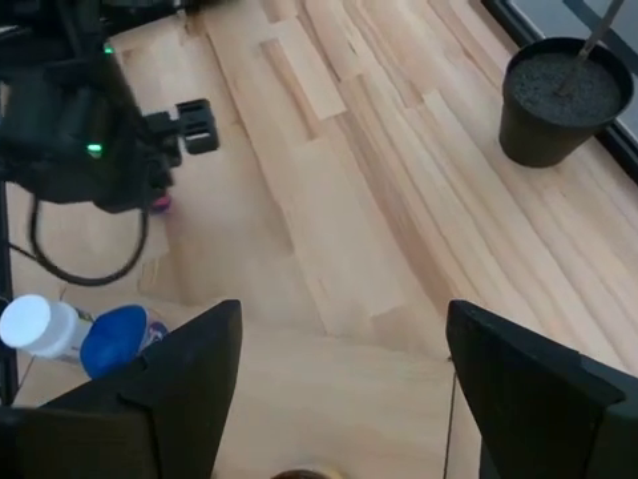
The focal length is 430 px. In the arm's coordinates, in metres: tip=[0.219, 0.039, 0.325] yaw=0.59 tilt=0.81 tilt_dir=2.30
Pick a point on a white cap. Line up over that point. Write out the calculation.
White cap: pixel (29, 325)
Where the gripper would land: (368, 409)
Error right in the image ≈ -0.263 m
Error up in the image ≈ 0.055 m
Image right, in the arm's axes = (cos(yaw), sin(yaw)) = (cos(0.59), sin(0.59)) = (0.831, 0.556)
Image up, in the arm's axes = (-sin(yaw), cos(yaw)) = (-0.556, 0.831)
Move = error right · image right + error up · image up = -0.263 · (0.831, 0.556) + 0.055 · (-0.556, 0.831) = (-0.249, -0.101) m
Goal = tip + move = (0.219, 0.039) + (-0.249, -0.101) = (-0.030, -0.062) m
Distance to move = √((-0.249)² + (-0.101)²) = 0.269 m
Lined up already (within 0.02 m)? 0.269 ≥ 0.02, so no
